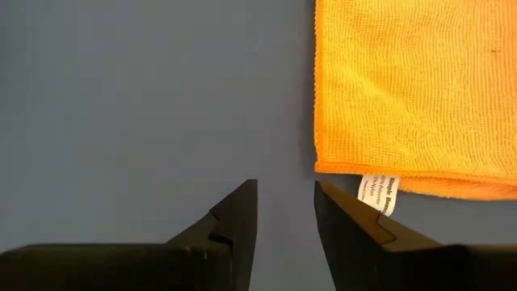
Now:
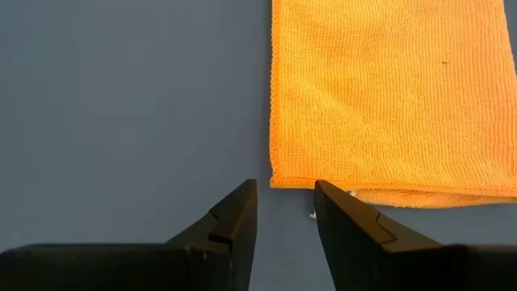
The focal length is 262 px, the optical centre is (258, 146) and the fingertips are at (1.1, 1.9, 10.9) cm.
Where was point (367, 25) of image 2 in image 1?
[412, 13]
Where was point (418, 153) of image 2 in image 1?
[464, 143]
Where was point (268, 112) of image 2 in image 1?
[312, 99]
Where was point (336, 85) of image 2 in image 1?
[379, 73]
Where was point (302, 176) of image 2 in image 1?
[347, 161]
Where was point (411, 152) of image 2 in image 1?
[456, 142]
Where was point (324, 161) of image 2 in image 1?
[369, 147]
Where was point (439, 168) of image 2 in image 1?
[487, 159]
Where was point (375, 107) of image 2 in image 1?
[419, 96]
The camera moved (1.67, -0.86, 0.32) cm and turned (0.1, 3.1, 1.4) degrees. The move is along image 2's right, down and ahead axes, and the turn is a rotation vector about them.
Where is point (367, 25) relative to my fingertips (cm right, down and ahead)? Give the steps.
In image 1: (412, 13)
Lens distortion: small
Without the rotation = (412, 13) rotated by (-0.1, -3.1, -1.4) degrees = (390, 14)
Parallax in x = 390 - 367 = 23 px
Pixels from centre = 390 - 258 = 132 px
Depth = (focal length * move right - pixels from centre * move ahead) / parallax = (262 * 1.67 - 132 * 0.32) / 23 = (437.54 - 42.24) / 23 = 395.3 / 23 = 17.2 cm
Right of the camera ~ 7.2 cm
Down from the camera ~ -8.1 cm
Offset = (right, down, depth) - fingertips = (7.2, -8.1, 17.2) - (1.1, 1.9, 10.9) = (6.1, -10.0, 6.3) cm
Between the fingers? no
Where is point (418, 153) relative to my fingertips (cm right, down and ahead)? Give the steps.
In image 1: (464, 143)
Lens distortion: small
Without the rotation = (464, 143) rotated by (-0.1, -3.1, -1.4) degrees = (442, 139)
Parallax in x = 442 - 418 = 24 px
Pixels from centre = 442 - 258 = 184 px
Depth = (focal length * move right - pixels from centre * move ahead) / parallax = (262 * 1.67 - 184 * 0.32) / 24 = (437.54 - 58.88) / 24 = 378.66 / 24 = 15.8 cm
Right of the camera ~ 9.8 cm
Down from the camera ~ 0.4 cm
Offset = (right, down, depth) - fingertips = (9.8, 0.4, 15.8) - (1.1, 1.9, 10.9) = (8.7, -1.5, 4.9) cm
Between the fingers? no
